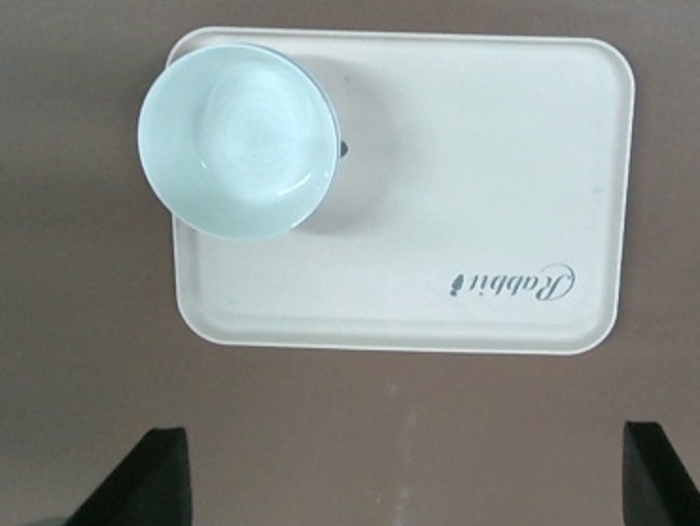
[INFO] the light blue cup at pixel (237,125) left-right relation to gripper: left
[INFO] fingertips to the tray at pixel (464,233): 34.3 cm
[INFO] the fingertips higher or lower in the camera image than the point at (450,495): higher
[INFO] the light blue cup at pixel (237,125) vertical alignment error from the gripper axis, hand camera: up 5.8 cm
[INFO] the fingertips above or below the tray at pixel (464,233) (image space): below
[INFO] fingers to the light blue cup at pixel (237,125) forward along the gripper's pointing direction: 31.2 cm
